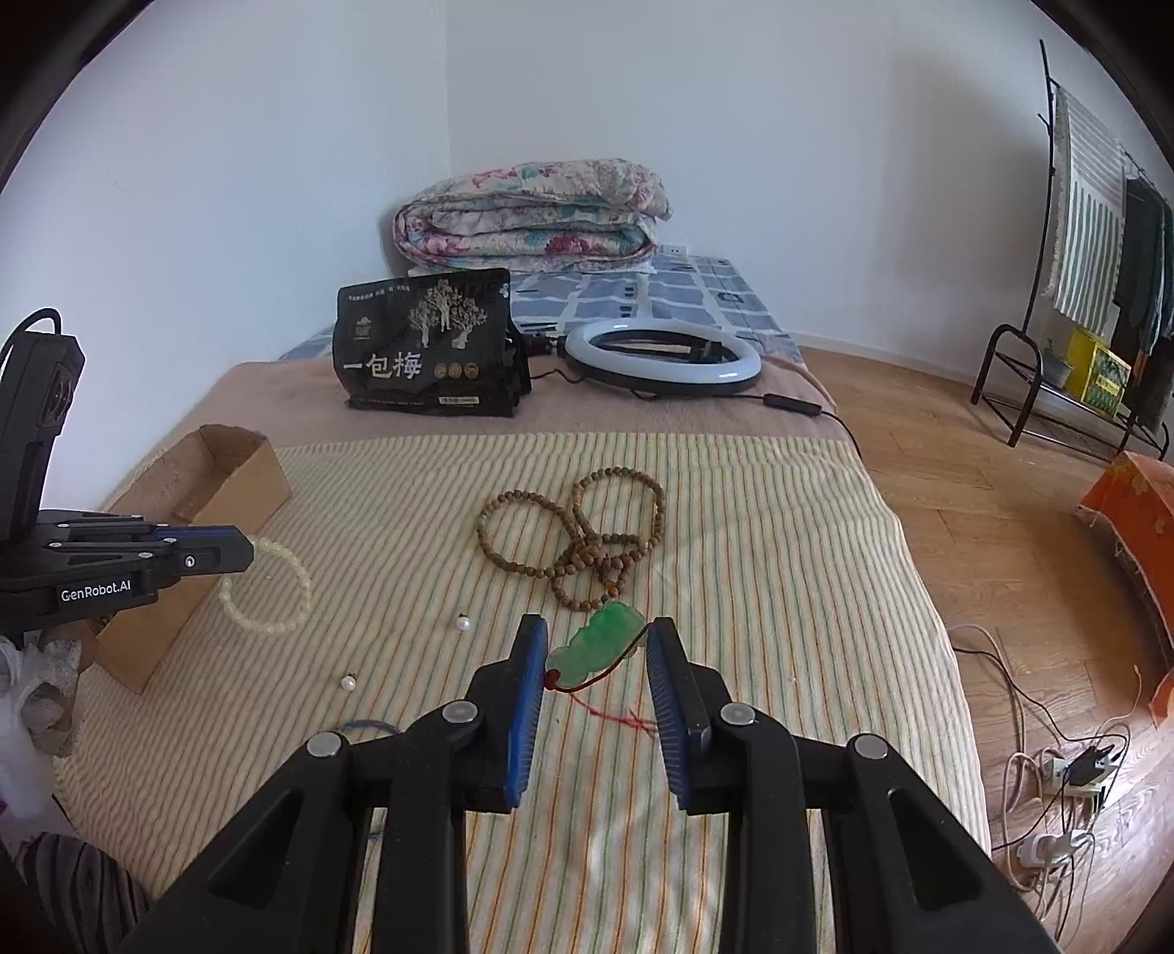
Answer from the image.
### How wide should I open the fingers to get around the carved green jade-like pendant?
1.4 centimetres

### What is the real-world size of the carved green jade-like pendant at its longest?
3.3 centimetres

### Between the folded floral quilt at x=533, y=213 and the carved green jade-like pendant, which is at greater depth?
the folded floral quilt

